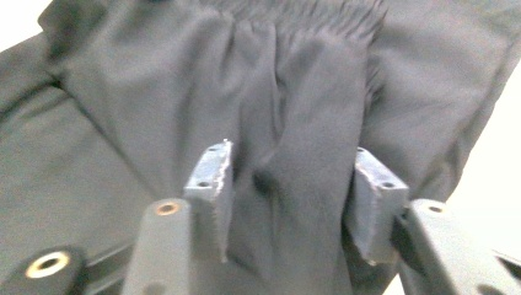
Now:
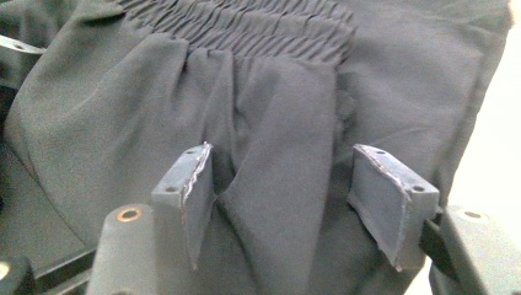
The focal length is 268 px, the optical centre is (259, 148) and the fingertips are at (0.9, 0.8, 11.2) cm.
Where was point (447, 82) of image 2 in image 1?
[473, 66]
